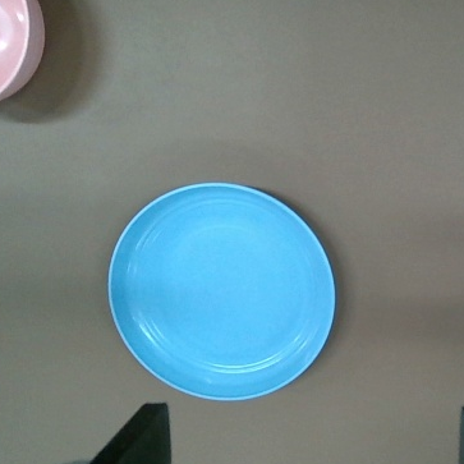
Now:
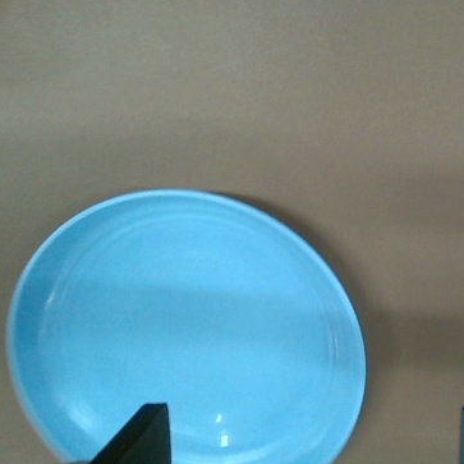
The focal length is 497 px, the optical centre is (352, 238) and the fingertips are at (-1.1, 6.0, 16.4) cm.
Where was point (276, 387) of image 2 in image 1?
[276, 317]
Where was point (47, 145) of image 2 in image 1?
[132, 159]
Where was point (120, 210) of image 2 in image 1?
[179, 197]
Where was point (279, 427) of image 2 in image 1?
[278, 343]
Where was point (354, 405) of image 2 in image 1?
[327, 326]
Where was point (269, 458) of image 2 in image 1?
[271, 362]
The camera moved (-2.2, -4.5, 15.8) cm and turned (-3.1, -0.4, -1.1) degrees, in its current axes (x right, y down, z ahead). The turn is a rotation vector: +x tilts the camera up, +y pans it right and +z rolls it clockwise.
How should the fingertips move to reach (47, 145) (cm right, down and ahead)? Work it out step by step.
In image 1: (132, 159)
Lens distortion: small
Without the rotation = (132, 159) rotated by (3.1, 0.4, 1.1) degrees = (136, 127)
Shift in x = 136 - 47 = 89 px
Pixels from centre = 136 - 352 = -216 px
Depth = (focal length * move right - pixels from centre * move ahead) / shift = (497 * (-2.2) - (-216) * 15.8) / 89 = (-1093.4 - (-3412.8)) / 89 = 2319.4 / 89 = 26.1 cm
Right of the camera ≈ -16.2 cm
Down from the camera ≈ -5.0 cm
Offset = (right, down, depth) - fingertips = (-16.2, -5.0, 26.1) - (-1.1, 6.0, 16.4) = (-15.1, -11.0, 9.7) cm
Between the fingers? no
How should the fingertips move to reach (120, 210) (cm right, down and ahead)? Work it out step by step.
In image 1: (179, 197)
Lens distortion: small
Without the rotation = (179, 197) rotated by (3.1, 0.4, 1.1) degrees = (183, 167)
Shift in x = 183 - 120 = 63 px
Pixels from centre = 183 - 352 = -169 px
Depth = (focal length * move right - pixels from centre * move ahead) / shift = (497 * (-2.2) - (-169) * 15.8) / 63 = (-1093.4 - (-2670.2)) / 63 = 1576.8 / 63 = 25.0 cm
Right of the camera = (x - centre x) * depth / focal length = (120 - 352) * 25.0 / 497 = -11.7 cm
Down from the camera = (y - centre y) * depth / focal length = (210 - 238) * 25.0 / 497 = -1.4 cm
Offset = (right, down, depth) - fingertips = (-11.7, -1.4, 25.0) - (-1.1, 6.0, 16.4) = (-10.6, -7.4, 8.6) cm
Between the fingers? no
